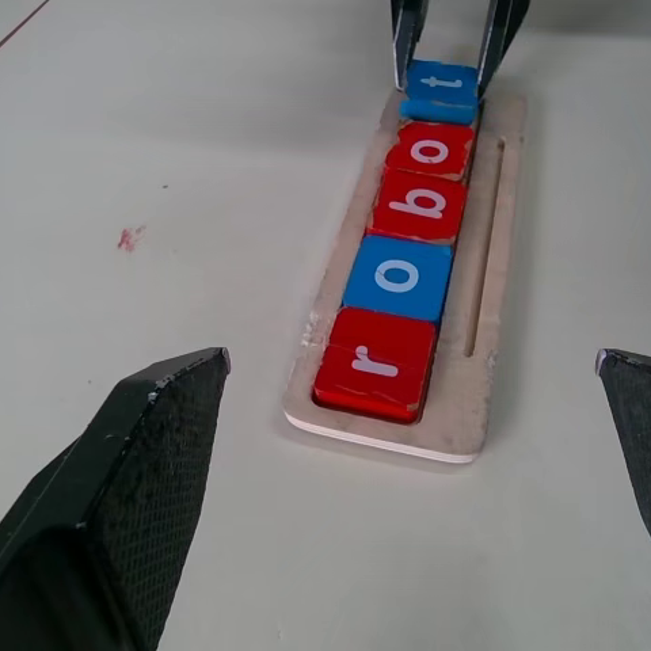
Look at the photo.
How much jaw opening does the blue block at 398,277 require? Use cm.

To fit around the blue block at 398,277, the fingers should spread 3.1 centimeters.

Taking depth into account, what's the distance between the blue block at 398,277 and the long pale wooden tray at 449,433? Use cm.

The real-world distance between the blue block at 398,277 and the long pale wooden tray at 449,433 is approximately 5.3 centimeters.

The blue block at 398,277 or the long pale wooden tray, which one's closer?

In the depth comparison of the long pale wooden tray and the blue block at 398,277, the closer one is the long pale wooden tray.

